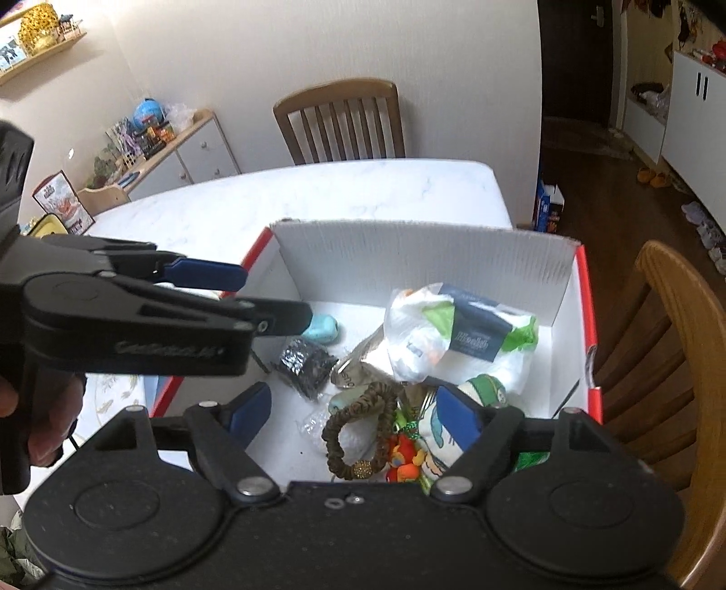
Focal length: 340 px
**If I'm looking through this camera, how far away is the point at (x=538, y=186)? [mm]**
Looks like 1255mm.

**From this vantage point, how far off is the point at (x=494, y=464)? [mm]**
Somewhere near 64mm.

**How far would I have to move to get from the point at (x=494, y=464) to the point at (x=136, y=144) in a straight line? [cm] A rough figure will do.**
Around 158cm, point to point.

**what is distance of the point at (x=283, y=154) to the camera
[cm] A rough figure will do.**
The camera is 133cm from the point at (x=283, y=154).

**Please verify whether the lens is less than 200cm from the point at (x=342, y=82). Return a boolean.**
true

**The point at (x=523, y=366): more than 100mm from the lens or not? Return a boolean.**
true

